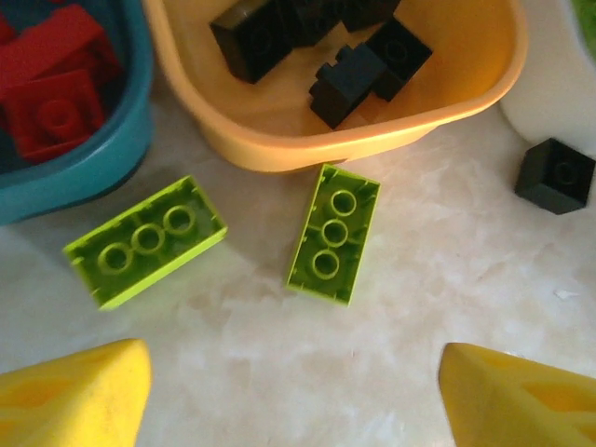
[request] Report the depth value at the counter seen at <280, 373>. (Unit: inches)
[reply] 7.1 inches.
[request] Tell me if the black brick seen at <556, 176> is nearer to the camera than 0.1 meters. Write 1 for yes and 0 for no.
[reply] 0
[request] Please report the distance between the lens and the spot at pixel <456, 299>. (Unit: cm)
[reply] 20.3 centimeters.
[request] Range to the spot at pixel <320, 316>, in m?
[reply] 0.189 meters.
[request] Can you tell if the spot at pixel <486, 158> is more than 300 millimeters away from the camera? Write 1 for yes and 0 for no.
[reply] 0
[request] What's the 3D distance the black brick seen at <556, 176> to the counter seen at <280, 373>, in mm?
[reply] 184 millimeters.
